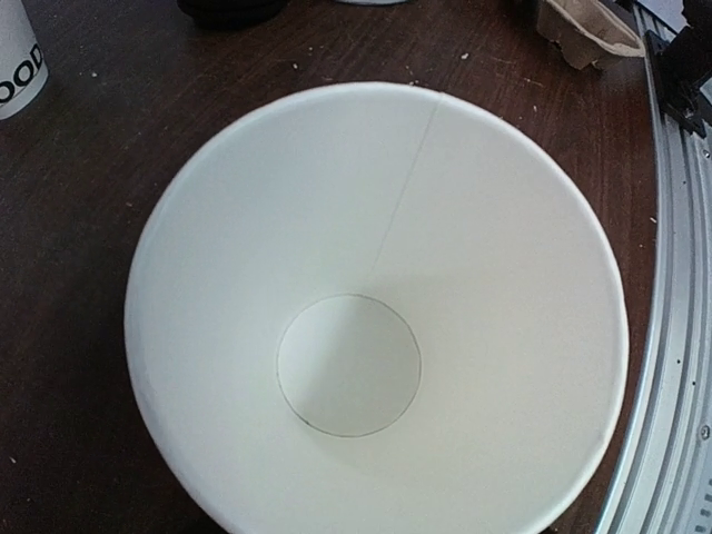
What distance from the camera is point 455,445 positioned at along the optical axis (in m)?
0.085

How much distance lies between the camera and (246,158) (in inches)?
2.60

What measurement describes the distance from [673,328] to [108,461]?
0.331 m

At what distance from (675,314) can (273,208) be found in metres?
0.261

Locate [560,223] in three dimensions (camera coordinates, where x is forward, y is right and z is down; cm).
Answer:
(7.1, 4.1, -1.1)

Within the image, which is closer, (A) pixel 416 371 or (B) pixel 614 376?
(B) pixel 614 376

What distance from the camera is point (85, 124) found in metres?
0.180

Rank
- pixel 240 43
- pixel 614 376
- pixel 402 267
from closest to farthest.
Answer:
pixel 614 376
pixel 402 267
pixel 240 43

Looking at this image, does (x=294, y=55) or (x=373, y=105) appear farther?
(x=294, y=55)

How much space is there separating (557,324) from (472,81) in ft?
0.707

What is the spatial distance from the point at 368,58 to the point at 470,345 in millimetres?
207

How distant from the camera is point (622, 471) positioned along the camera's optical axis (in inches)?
6.15

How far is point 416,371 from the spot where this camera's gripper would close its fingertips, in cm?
4.2

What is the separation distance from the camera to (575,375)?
0.215ft

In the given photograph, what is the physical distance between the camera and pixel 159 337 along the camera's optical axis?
58mm

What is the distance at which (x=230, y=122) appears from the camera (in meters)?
0.190

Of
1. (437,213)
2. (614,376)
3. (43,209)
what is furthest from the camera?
(43,209)

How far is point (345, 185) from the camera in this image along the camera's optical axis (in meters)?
0.085

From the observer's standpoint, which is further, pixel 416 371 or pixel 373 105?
pixel 416 371

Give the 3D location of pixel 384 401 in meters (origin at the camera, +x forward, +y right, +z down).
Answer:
(0.122, 0.006, 0.042)

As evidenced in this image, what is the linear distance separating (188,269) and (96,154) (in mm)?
180

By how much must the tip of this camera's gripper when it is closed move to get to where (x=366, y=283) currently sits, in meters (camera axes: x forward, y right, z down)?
(0.030, -0.001, -0.051)

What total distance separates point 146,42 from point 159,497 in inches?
11.48

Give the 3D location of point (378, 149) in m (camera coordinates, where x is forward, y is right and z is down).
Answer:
(0.079, 0.003, -0.028)

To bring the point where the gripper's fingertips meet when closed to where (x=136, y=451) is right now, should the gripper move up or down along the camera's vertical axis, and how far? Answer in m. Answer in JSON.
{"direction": "down", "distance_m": 0.024}

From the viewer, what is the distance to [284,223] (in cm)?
8.6

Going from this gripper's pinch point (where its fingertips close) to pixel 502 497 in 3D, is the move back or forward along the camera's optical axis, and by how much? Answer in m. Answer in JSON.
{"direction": "back", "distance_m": 0.032}
